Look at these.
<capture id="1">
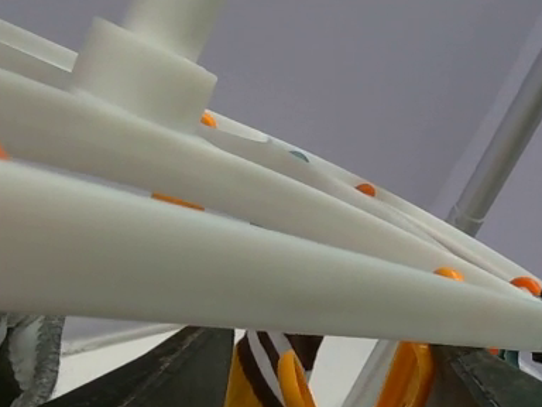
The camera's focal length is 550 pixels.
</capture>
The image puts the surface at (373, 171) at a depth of 751mm.
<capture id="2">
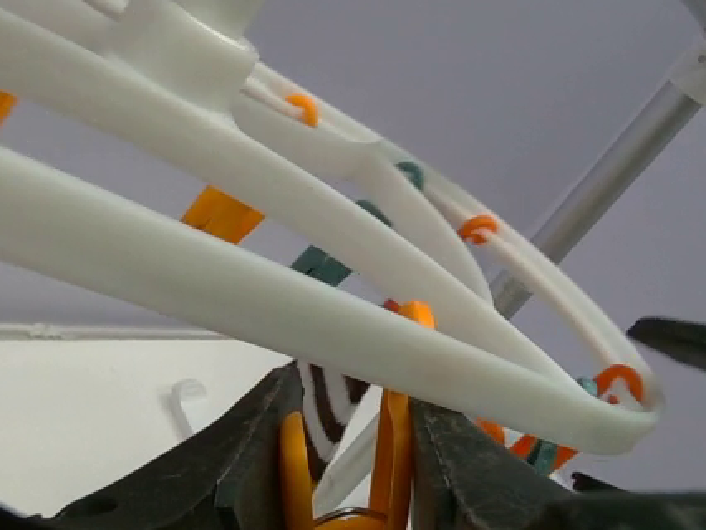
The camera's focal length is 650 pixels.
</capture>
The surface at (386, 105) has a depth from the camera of 610mm.
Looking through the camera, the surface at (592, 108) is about 752mm away.
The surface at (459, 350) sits 109mm from the camera.
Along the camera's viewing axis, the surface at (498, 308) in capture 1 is 107mm out.
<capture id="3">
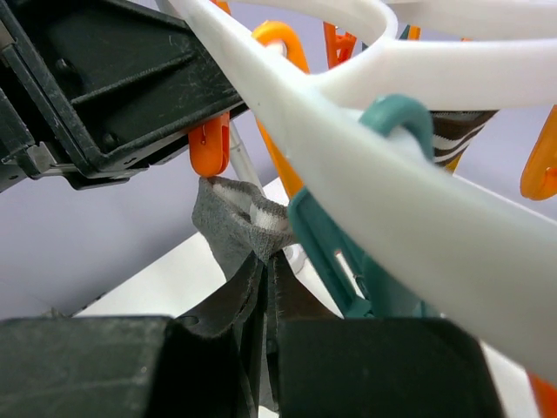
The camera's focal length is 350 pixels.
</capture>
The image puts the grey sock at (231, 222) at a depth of 148mm.
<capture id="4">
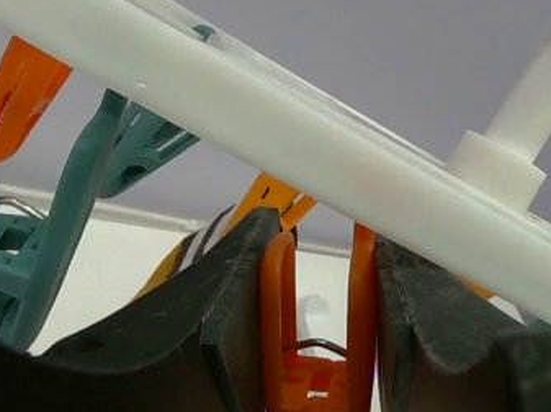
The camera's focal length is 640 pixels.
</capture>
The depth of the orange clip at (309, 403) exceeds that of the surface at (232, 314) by 31mm.
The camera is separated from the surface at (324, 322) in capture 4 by 702mm.
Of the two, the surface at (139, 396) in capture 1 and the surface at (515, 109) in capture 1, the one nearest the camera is the surface at (139, 396) in capture 1.
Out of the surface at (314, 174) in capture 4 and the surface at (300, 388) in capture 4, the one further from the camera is the surface at (300, 388) in capture 4.
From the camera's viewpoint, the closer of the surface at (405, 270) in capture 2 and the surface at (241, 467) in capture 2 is the surface at (241, 467) in capture 2.
